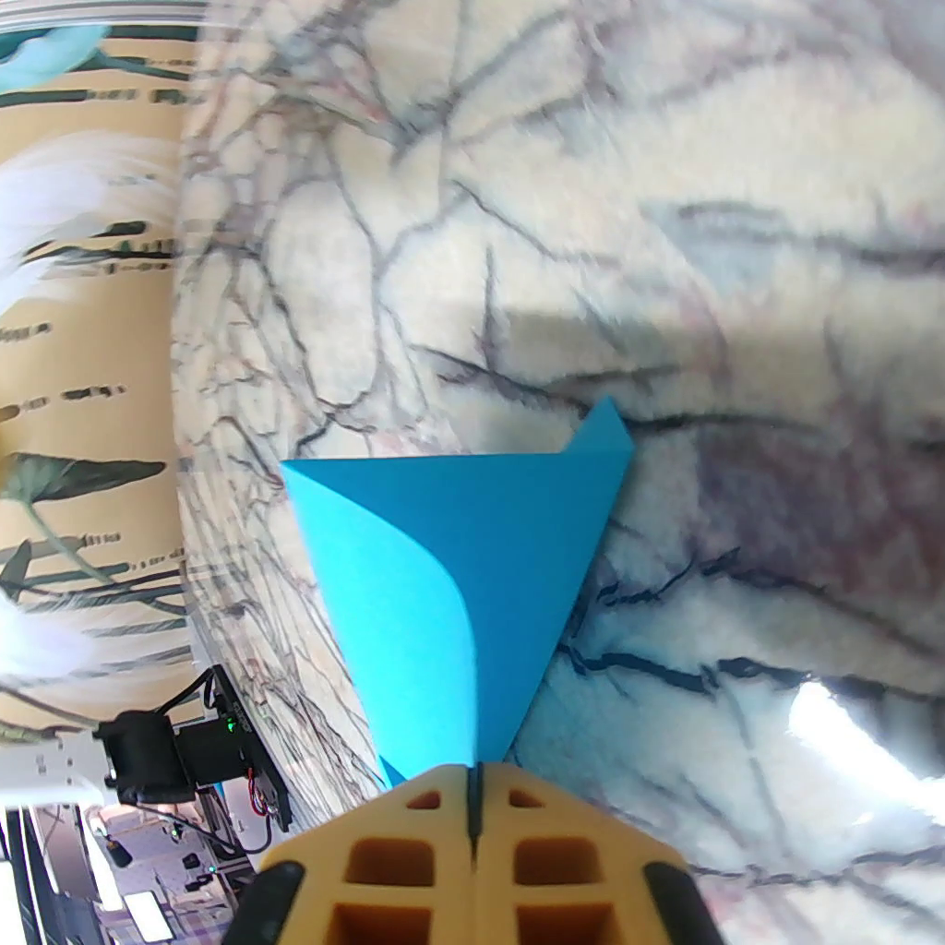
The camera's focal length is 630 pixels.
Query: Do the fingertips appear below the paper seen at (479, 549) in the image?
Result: yes
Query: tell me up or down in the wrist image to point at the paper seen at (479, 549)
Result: up
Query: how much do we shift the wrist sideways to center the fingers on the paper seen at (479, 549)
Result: left by 0.2 centimeters
